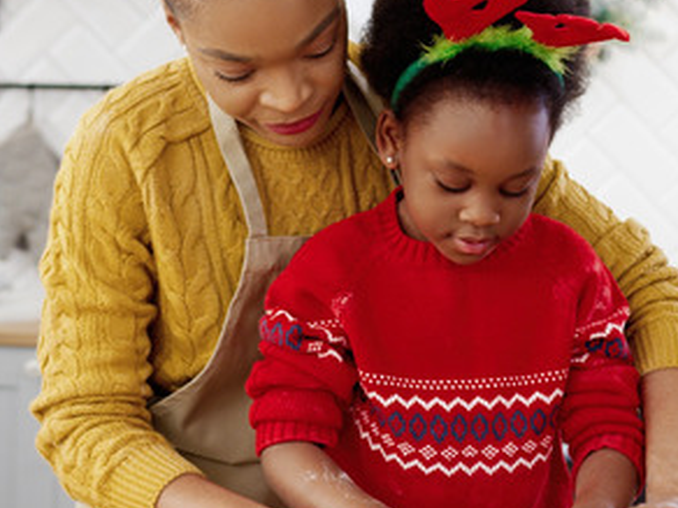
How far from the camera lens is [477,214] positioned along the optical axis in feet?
4.76

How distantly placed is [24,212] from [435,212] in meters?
2.17

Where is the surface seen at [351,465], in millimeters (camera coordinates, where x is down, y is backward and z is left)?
(190, -1530, -11)

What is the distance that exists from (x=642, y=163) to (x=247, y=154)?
1.98 meters

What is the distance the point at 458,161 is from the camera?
1.45m

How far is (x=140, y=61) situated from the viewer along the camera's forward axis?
139 inches

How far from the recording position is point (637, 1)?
133 inches

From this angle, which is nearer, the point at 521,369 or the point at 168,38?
the point at 521,369

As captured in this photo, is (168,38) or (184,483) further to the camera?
(168,38)

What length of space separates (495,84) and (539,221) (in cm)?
18

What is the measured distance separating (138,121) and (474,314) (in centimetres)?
35

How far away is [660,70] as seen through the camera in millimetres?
3414

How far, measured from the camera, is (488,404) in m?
1.50

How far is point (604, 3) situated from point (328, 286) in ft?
6.55

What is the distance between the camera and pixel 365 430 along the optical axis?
1521mm

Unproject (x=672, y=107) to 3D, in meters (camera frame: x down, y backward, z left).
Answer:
(-0.30, -3.42, -0.67)

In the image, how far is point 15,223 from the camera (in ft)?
11.5

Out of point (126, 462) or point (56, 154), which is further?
point (56, 154)

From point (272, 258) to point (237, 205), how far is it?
6 centimetres

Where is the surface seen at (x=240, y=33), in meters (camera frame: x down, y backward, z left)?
(-0.18, -1.37, 0.08)

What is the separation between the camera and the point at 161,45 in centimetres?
354
